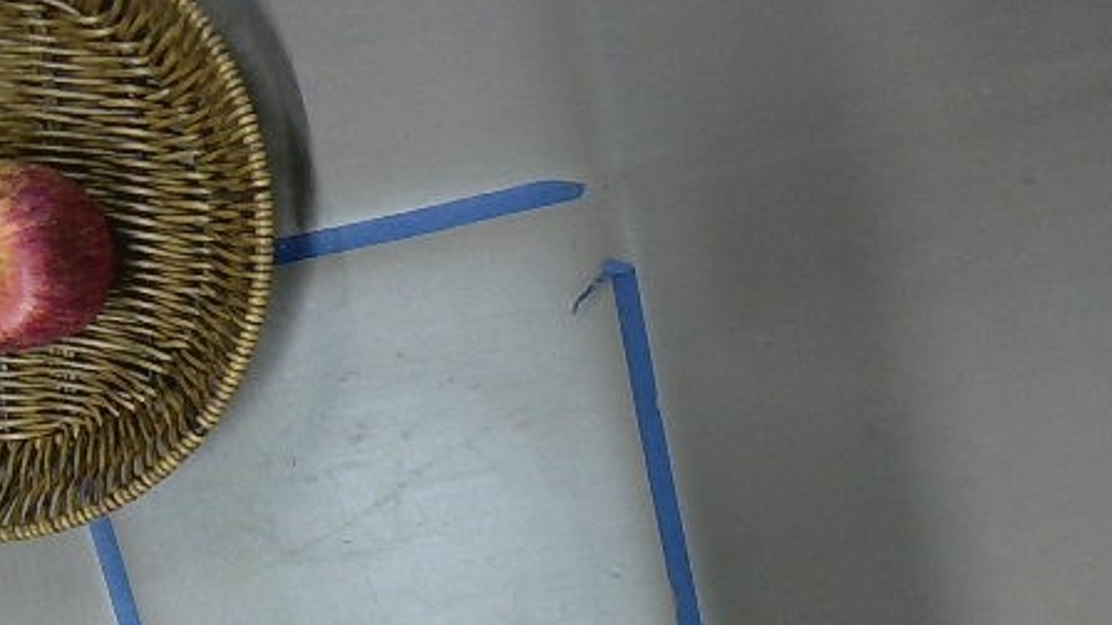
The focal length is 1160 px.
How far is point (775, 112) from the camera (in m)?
0.438
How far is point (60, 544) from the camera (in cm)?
48.9
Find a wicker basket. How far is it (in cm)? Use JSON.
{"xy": [140, 63], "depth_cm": 43.7}
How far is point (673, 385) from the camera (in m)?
0.465
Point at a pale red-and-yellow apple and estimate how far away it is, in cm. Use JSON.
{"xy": [1, 254], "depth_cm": 39.3}
